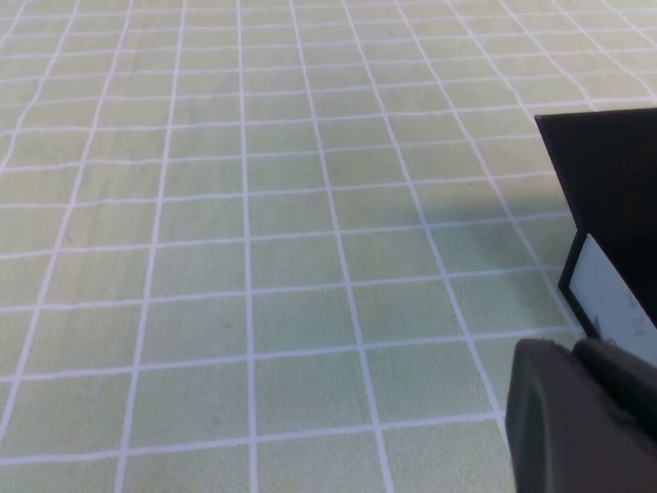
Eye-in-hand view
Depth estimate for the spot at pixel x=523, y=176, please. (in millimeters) 385 mm
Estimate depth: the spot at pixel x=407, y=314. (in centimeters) 30.1 cm
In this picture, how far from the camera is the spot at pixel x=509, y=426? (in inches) 4.6 in
